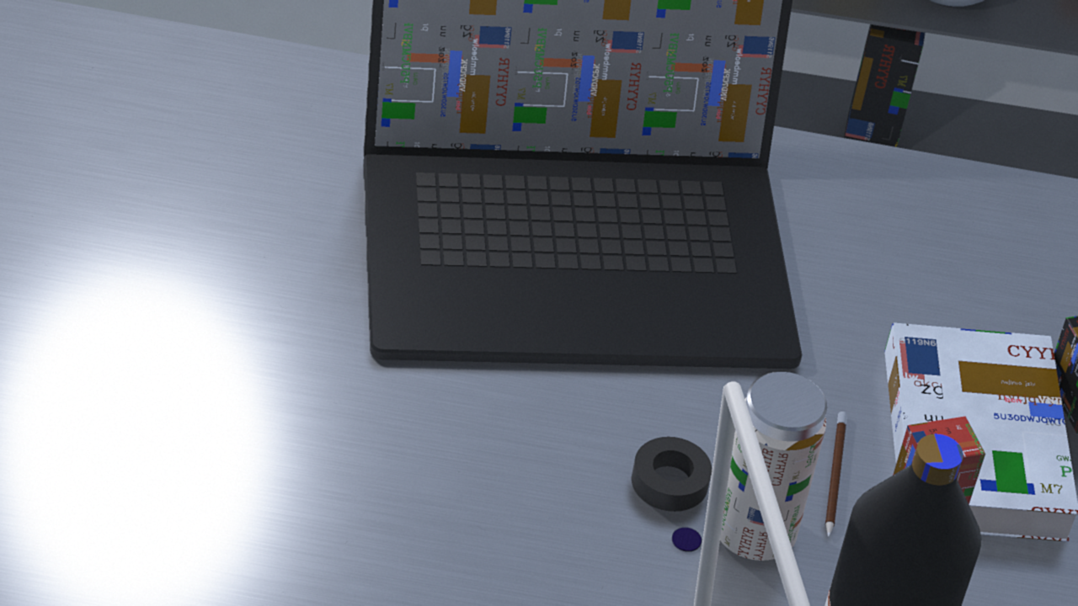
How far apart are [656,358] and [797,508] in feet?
0.72

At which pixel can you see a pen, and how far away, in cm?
(835, 471), 218.5 cm

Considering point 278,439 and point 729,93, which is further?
point 729,93

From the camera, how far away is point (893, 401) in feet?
7.35

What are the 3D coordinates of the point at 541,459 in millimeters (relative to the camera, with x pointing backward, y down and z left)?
(-2172, 121, -2)

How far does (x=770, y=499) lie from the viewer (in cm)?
177.4

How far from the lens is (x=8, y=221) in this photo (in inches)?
90.36

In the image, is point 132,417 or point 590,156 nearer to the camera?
point 132,417

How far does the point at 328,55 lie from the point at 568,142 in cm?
24.7

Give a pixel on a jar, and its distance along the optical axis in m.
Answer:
[787,456], 2.032 m

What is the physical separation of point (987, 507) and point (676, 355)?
0.920 ft

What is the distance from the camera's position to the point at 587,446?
7.174 ft

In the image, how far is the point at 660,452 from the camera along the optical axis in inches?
85.22

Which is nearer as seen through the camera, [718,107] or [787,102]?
[718,107]

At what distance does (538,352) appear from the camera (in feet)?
7.34

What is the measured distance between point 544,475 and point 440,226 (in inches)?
10.70

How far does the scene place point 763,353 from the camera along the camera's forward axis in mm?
2263

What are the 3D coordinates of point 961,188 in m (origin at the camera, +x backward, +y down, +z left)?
(-2.449, -0.100, -0.370)

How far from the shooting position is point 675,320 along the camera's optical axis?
89.72 inches
